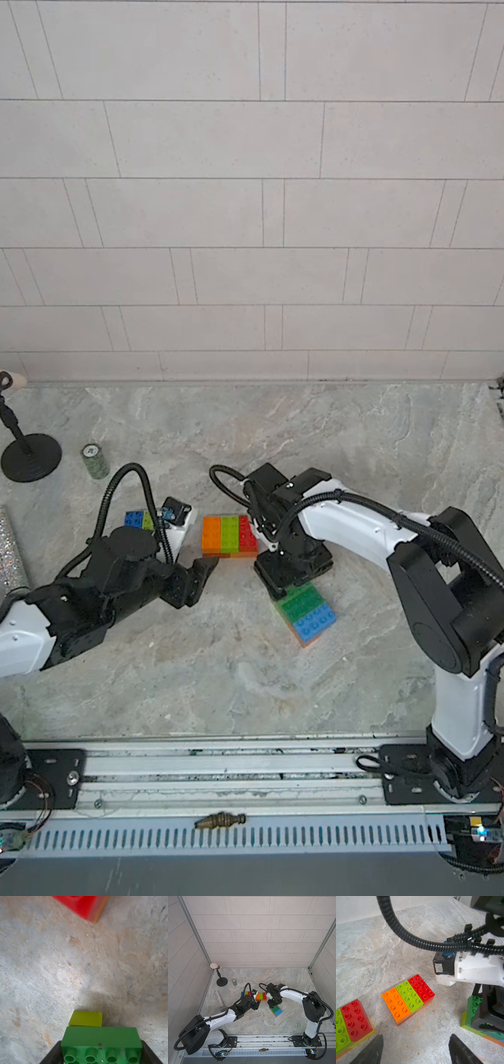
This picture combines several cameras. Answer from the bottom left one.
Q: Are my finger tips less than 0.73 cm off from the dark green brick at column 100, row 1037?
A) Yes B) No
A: B
